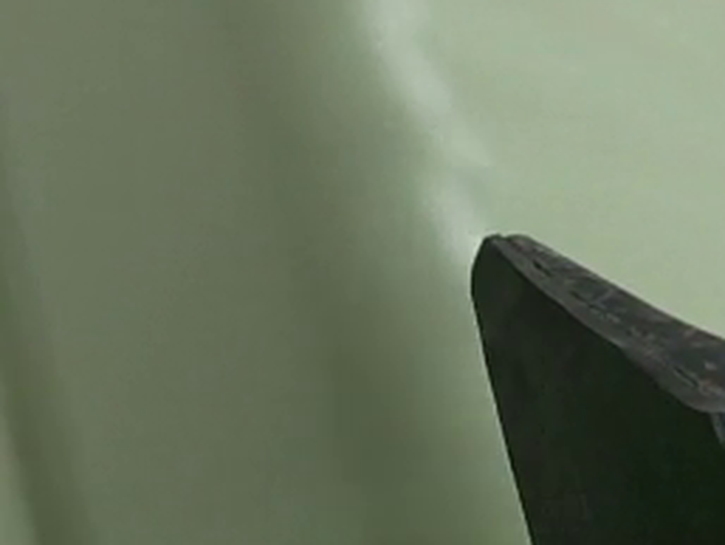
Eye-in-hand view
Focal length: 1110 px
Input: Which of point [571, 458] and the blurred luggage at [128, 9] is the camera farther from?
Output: blurred luggage at [128, 9]
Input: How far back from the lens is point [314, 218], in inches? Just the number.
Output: 7.9
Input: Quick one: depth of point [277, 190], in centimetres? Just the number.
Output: 20.5
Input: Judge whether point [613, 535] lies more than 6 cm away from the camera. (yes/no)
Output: yes
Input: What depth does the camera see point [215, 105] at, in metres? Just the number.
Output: 0.211
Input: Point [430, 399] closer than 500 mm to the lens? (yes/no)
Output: yes
